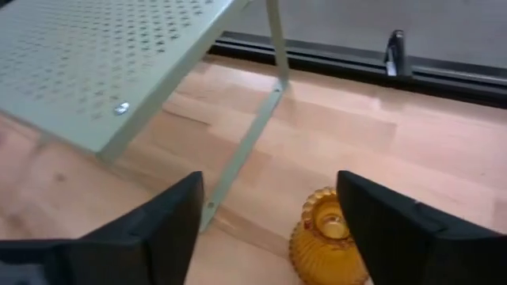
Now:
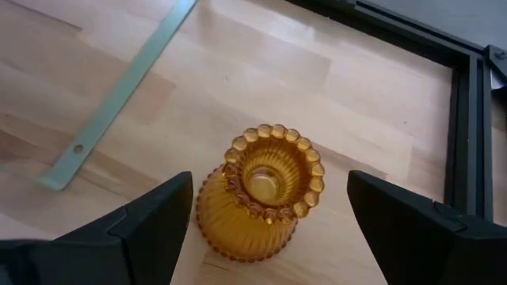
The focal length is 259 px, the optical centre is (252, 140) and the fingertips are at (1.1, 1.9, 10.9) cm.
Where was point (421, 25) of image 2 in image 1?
[483, 81]
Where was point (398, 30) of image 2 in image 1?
[460, 89]
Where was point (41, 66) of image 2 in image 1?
[188, 151]
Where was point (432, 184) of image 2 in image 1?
out of view
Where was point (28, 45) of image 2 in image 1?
[181, 139]
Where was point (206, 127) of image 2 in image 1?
[294, 186]
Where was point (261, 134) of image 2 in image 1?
[326, 193]
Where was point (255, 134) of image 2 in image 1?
[321, 193]
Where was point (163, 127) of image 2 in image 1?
[264, 188]
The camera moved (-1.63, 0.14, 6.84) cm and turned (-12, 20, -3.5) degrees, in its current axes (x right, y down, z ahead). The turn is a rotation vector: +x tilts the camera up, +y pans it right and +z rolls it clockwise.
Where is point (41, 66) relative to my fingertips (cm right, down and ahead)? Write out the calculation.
Match in image 1: (188, 151)
Lens distortion: small, but the point shifts too little to triangulate reliably
Depth by eye ≈ 19.7 cm
Right of the camera ≈ -16.3 cm
Down from the camera ≈ -5.8 cm
From the fingertips = (right, down, depth) - fingertips = (-16.3, -5.8, 19.7) - (1.1, 1.9, 10.9) = (-17.4, -7.7, 8.8) cm
Between the fingers? no
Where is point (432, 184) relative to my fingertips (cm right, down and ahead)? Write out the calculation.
Match in image 1: out of view, so can't triangulate
Depth by eye ≈ 20.3 cm
Right of the camera ≈ 14.3 cm
Down from the camera ≈ 3.5 cm
From the fingertips = (right, down, depth) - fingertips = (14.3, 3.5, 20.3) - (1.1, 1.9, 10.9) = (13.2, 1.6, 9.4) cm
Between the fingers? no
